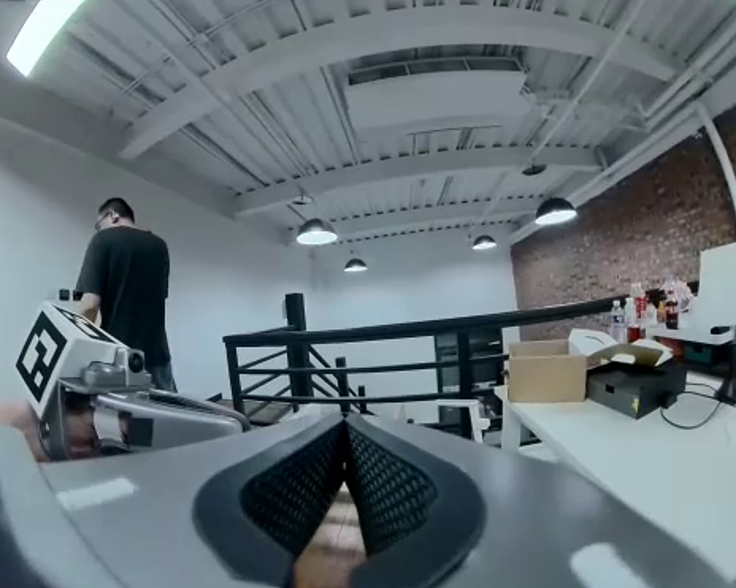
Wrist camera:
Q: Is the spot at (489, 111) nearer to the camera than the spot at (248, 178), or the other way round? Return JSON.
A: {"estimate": "spot at (489, 111)"}
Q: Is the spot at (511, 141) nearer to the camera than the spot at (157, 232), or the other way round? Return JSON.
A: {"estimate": "spot at (157, 232)"}
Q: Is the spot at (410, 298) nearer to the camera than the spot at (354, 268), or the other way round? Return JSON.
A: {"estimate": "spot at (354, 268)"}
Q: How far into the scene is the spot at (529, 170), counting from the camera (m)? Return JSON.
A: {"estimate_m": 2.41}
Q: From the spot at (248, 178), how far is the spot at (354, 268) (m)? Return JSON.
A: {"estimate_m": 3.03}
